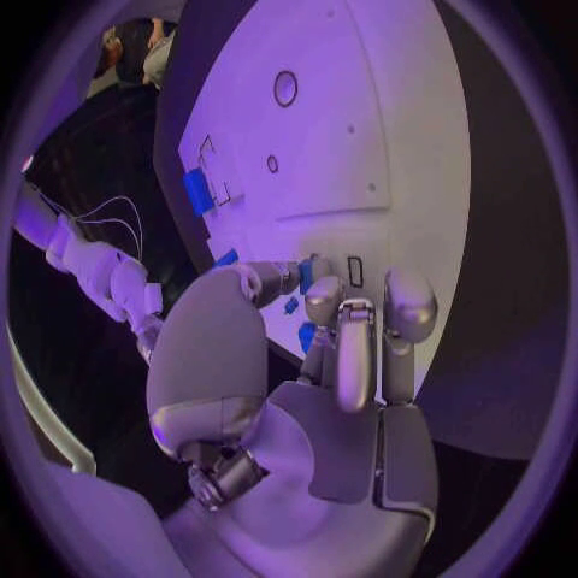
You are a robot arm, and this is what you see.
How far from the camera would you say the surface at <165, 229> is? No need to be exact. Say it as you would aloud. Fifty-six centimetres
How far from the camera would you say the surface at <214, 176> is? No need to be exact. Say it as you would aloud. Seventeen centimetres
How far from the camera would you say the surface at <311, 164> is? No need to be exact. Say it as you would aloud. Eleven centimetres
How far from the camera would you say the surface at <419, 192> is? No need to be exact. Say it as you would aloud. Seven centimetres
How far from the camera would you say the surface at <278, 130> is? No need to be exact. Say it as you would aloud. Eleven centimetres
How far from the camera would you say the surface at <316, 145> is? No need to be exact. Say it as you would aloud. Ten centimetres
